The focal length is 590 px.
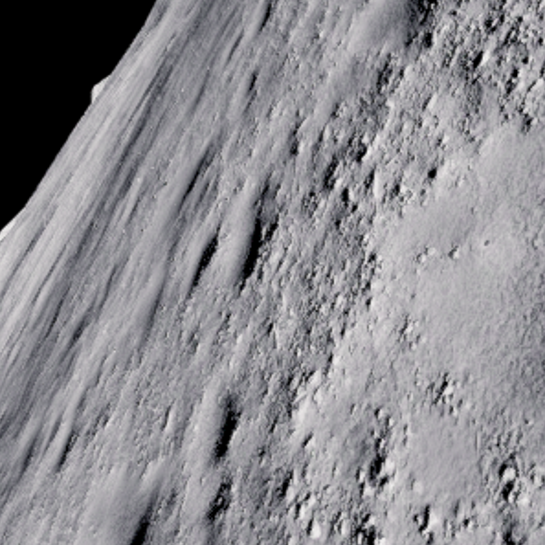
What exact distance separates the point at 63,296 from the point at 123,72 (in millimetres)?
28737

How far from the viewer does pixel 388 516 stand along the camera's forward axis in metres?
2.44

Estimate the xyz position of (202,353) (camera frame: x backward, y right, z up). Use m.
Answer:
(-4.66, -0.55, -0.59)

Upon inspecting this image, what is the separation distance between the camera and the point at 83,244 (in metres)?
13.8

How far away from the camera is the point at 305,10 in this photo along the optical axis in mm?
5827

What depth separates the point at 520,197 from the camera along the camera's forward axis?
2392 mm

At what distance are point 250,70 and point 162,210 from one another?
91.2 inches

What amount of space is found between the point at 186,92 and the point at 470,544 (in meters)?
9.68

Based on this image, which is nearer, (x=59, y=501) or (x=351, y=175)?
(x=351, y=175)

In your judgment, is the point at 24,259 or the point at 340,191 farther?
the point at 24,259

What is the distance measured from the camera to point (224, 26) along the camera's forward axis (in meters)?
9.89

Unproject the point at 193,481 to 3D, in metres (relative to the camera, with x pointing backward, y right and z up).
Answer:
(-3.98, -0.52, -1.30)

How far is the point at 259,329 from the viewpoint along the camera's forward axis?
156 inches

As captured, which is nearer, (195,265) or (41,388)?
(195,265)

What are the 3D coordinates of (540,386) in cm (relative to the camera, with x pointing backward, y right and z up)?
(-206, 88, -35)

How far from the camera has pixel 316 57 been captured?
496 cm

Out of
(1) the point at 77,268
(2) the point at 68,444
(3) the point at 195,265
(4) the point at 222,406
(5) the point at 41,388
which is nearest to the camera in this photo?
(4) the point at 222,406

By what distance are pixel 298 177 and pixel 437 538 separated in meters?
2.69

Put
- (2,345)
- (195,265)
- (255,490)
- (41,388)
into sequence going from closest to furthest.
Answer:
(255,490)
(195,265)
(41,388)
(2,345)

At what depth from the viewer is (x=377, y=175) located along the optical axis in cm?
337

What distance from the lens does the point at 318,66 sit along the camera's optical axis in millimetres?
4837

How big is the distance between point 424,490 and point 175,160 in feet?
23.1

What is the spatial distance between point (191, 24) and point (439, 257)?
14.9 metres
